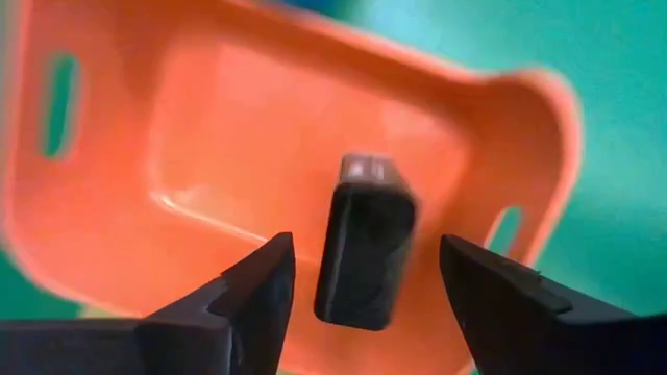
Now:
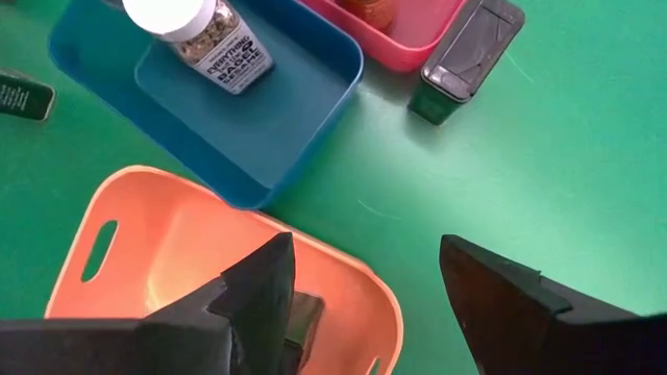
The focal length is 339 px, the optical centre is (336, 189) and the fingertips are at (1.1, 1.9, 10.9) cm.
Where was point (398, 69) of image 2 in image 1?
out of view
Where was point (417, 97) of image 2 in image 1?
out of view
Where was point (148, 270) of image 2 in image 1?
[145, 147]
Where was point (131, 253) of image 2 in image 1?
[113, 120]
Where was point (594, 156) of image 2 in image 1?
out of view
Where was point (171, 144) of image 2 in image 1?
out of view
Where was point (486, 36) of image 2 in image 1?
out of view
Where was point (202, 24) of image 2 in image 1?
out of view
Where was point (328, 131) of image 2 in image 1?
out of view
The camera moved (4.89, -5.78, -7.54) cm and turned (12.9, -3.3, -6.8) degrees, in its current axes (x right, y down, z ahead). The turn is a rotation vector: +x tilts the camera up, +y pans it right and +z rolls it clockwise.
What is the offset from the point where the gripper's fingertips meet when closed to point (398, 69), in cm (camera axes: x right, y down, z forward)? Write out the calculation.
Same point in image 1: out of view, so can't triangulate
Depth by eye ≈ 25.0 cm
Right of the camera = (x - centre x) · depth / focal length = (398 - 336) · 25.0 / 339 = 4.6 cm
Down from the camera = (y - centre y) · depth / focal length = (69 - 189) · 25.0 / 339 = -8.8 cm
From the fingertips = (right, down, depth) - fingertips = (4.6, -8.8, 25.0) - (1.1, 1.9, 10.9) = (3.5, -10.7, 14.1) cm
Between the fingers? no
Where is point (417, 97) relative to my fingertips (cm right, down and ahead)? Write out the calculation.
Same point in image 1: out of view, so can't triangulate
Depth by eye ≈ 22.0 cm
Right of the camera = (x - centre x) · depth / focal length = (417 - 336) · 22.0 / 339 = 5.3 cm
Down from the camera = (y - centre y) · depth / focal length = (97 - 189) · 22.0 / 339 = -6.0 cm
From the fingertips = (right, down, depth) - fingertips = (5.3, -6.0, 22.0) - (1.1, 1.9, 10.9) = (4.2, -7.9, 11.1) cm
Between the fingers? no
